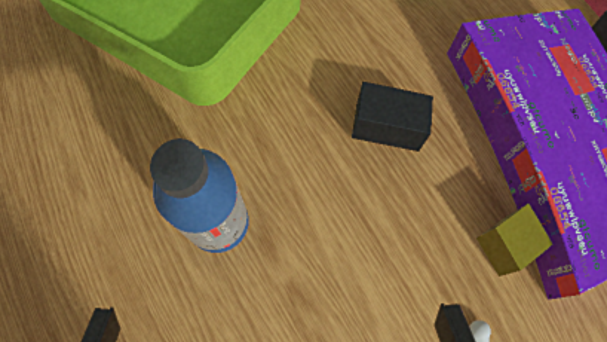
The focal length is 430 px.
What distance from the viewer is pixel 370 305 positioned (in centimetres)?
32.2

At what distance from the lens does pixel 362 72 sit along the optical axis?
0.394 meters

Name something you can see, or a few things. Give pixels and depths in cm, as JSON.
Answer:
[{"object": "cube", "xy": [514, 241], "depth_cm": 30.3}, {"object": "bulb", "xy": [481, 338], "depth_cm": 29.7}, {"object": "box", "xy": [392, 116], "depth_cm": 33.6}, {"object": "bottle", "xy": [198, 195], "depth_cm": 23.3}]

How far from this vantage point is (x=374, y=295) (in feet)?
1.067

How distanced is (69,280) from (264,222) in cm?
17.7

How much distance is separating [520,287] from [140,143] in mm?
356

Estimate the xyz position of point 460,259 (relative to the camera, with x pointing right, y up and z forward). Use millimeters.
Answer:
(131, -72, 336)

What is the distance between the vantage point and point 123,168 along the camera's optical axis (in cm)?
35.6

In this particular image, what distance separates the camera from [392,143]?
362 mm

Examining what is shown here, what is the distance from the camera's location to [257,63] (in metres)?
0.395

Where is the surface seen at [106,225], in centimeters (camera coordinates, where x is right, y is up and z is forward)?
(-16.8, -4.6, 33.8)

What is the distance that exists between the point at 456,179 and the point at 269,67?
7.76 inches

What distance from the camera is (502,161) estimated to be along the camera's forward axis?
0.359 metres

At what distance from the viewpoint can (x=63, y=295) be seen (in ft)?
1.034
